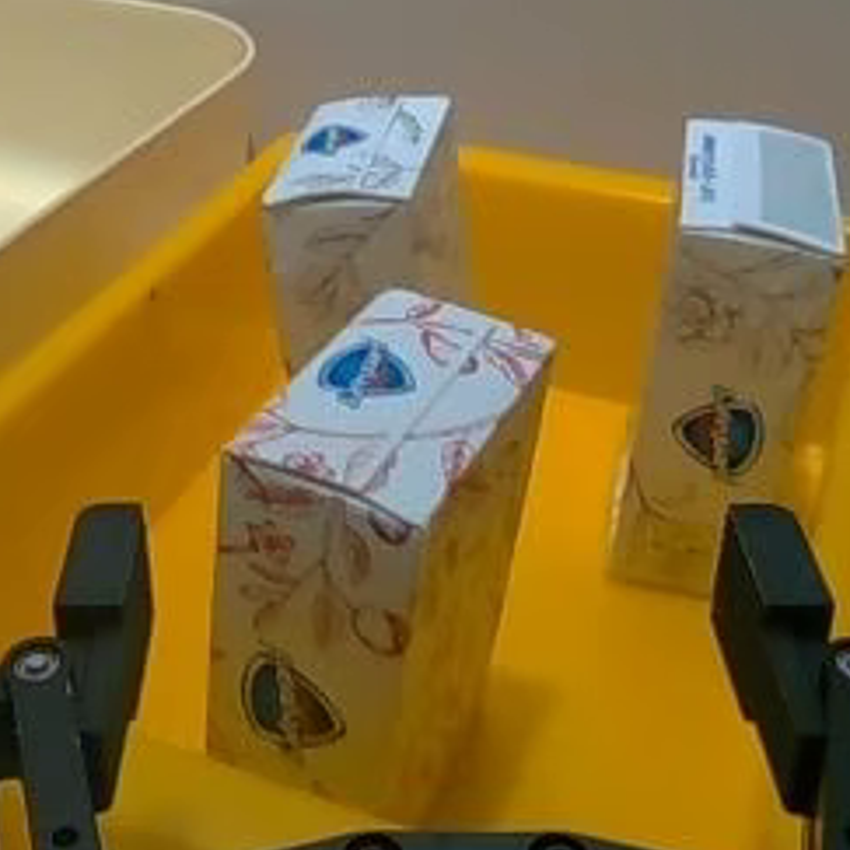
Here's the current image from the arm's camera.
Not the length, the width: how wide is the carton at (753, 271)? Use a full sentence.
Measured across, the carton at (753, 271) comes to 0.03 m.
